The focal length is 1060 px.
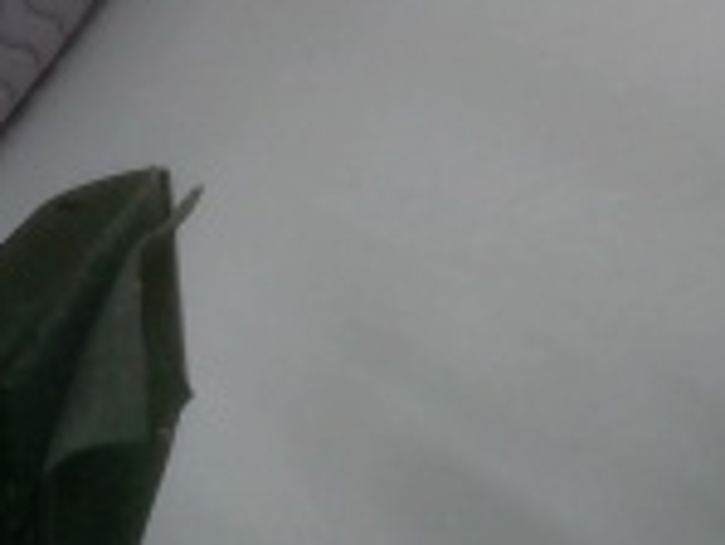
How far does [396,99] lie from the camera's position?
0.17 metres

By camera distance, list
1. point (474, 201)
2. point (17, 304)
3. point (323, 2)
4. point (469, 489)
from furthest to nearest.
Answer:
point (323, 2) > point (474, 201) > point (469, 489) > point (17, 304)

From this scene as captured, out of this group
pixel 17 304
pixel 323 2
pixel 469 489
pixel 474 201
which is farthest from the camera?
pixel 323 2

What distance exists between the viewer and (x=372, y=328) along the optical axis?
5.79 inches

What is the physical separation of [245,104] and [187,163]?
0.044 ft

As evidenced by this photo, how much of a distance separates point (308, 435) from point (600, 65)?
0.07 metres

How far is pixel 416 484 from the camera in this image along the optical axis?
0.14 metres

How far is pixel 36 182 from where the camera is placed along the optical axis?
6.65 inches

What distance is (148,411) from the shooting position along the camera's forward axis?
3.40 inches

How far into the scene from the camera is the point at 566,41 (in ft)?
0.55

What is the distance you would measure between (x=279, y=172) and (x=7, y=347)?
0.320ft

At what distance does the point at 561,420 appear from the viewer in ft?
0.45

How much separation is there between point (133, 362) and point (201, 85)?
0.323ft

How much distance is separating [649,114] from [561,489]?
6.0 cm

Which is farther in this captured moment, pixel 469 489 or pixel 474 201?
pixel 474 201

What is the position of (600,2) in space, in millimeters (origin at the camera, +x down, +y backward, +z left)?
(-45, -170, -40)

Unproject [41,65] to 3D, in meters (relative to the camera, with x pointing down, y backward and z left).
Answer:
(-0.034, -0.174, 0.052)

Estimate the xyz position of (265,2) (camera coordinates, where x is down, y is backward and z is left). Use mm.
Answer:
(-47, -182, 17)

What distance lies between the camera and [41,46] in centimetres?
17.2

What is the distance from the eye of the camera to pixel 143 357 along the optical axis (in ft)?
0.28

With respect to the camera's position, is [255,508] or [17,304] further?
[255,508]

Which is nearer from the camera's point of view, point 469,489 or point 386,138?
point 469,489

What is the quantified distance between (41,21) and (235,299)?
58 mm
